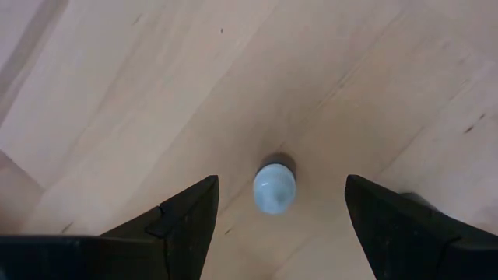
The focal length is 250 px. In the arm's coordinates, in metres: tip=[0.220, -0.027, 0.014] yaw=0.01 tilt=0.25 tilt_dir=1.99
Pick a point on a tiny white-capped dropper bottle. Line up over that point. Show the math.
Tiny white-capped dropper bottle: pixel (274, 189)
Where the gripper would land: (274, 186)
Gap right in the picture ≈ -0.001 m
Gap up in the picture ≈ -0.001 m
Picture right, in the arm's axes = (cos(yaw), sin(yaw)) = (cos(0.01), sin(0.01)) = (1.000, 0.010)
Picture up, in the arm's axes = (-sin(yaw), cos(yaw)) = (-0.010, 1.000)
Move = gap right · picture right + gap up · picture up = -0.001 · (1.000, 0.010) + (-0.001) · (-0.010, 1.000) = (-0.001, -0.001) m
Target = tip + move = (0.220, -0.027) + (-0.001, -0.001) = (0.219, -0.028) m
Distance to move = √((-0.001)² + (-0.001)²) = 0.001 m
Lined up already (within 0.02 m)? 0.001 < 0.02, so yes
